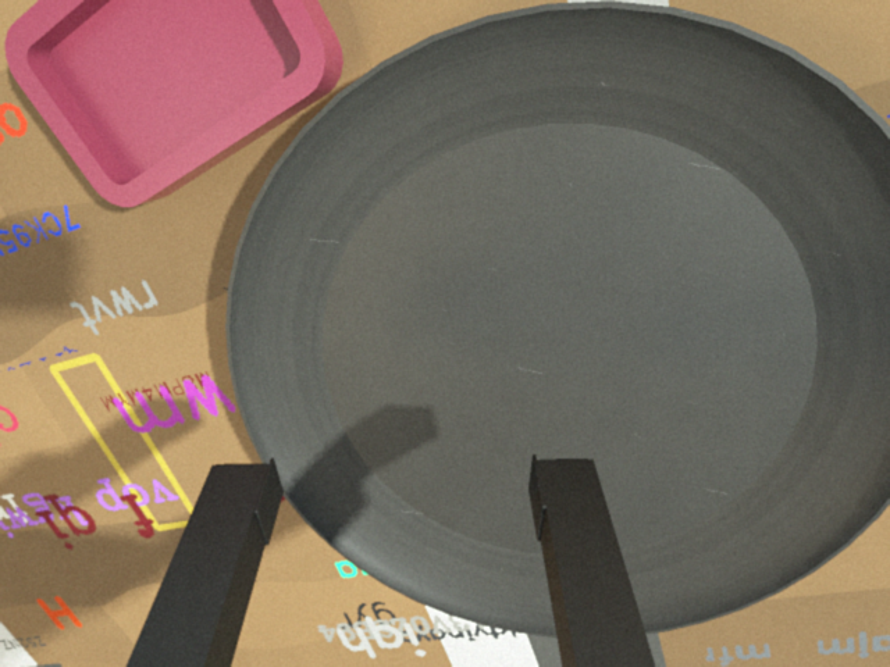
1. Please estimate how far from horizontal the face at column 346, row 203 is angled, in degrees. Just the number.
23
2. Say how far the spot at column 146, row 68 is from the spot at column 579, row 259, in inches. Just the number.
5.4
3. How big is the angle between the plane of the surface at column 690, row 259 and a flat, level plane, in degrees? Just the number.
0
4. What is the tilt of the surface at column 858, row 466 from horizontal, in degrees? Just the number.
31
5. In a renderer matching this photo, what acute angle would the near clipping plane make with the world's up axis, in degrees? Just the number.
64
